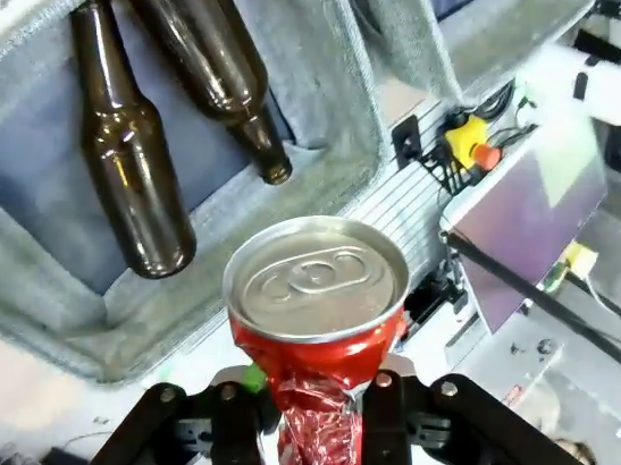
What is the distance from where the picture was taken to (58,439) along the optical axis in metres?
0.340

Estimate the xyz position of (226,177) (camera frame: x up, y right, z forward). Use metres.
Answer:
(0.044, -0.067, 0.324)

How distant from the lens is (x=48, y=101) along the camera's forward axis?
0.212m

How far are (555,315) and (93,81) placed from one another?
0.619 meters

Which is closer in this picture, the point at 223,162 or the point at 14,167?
the point at 14,167

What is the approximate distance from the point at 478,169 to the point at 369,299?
0.811m

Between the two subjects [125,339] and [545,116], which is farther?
[545,116]

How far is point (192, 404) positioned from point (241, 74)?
0.192 metres

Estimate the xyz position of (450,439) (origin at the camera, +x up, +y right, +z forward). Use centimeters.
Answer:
(-5.5, 3.8, 9.6)

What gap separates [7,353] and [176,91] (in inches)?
10.06

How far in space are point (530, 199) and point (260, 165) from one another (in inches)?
31.17

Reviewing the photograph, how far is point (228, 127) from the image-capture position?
0.273m

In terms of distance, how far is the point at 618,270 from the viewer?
7.860 ft

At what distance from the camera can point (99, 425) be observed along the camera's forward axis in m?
0.365

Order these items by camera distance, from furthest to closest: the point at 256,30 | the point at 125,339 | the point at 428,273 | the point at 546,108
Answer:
1. the point at 428,273
2. the point at 546,108
3. the point at 125,339
4. the point at 256,30

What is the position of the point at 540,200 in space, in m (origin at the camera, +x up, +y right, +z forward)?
(0.078, 0.558, 0.888)

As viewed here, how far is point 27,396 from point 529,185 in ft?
3.245

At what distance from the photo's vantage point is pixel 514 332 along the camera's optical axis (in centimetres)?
105.2

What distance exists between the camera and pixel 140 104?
0.713ft

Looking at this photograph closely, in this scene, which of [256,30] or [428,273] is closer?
[256,30]

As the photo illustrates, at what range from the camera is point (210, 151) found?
0.999ft

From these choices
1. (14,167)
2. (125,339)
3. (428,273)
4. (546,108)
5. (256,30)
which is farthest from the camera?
(428,273)

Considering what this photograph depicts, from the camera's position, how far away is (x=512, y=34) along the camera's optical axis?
13.38 inches
